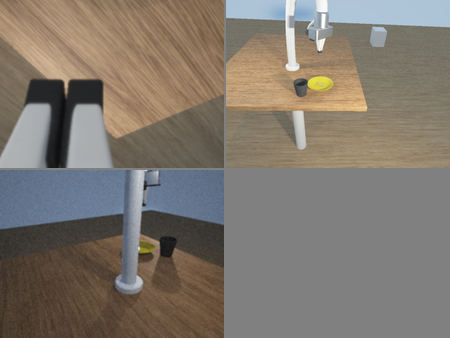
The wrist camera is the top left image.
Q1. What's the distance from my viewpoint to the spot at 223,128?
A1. 5.8 ft.

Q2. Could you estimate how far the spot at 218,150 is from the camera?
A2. 6.2 ft.

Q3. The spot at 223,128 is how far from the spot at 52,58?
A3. 5.1 ft.

